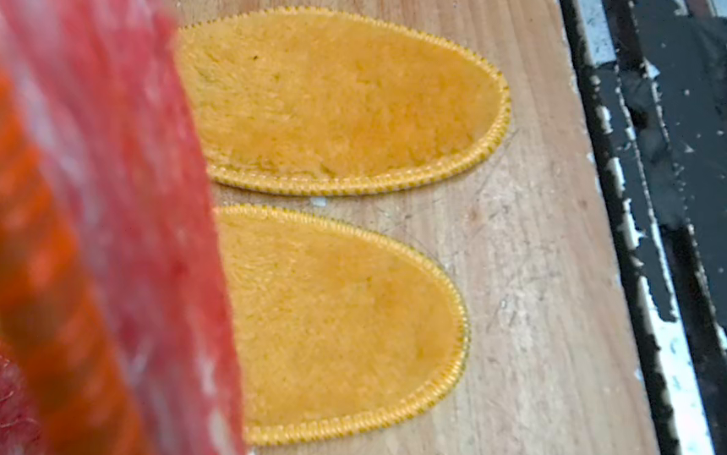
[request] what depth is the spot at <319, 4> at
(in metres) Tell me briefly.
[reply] 0.254 meters from the camera.
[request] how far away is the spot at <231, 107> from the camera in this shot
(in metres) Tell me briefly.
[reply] Around 0.226 meters.
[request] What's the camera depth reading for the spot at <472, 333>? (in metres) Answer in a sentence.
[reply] That's 0.212 meters.
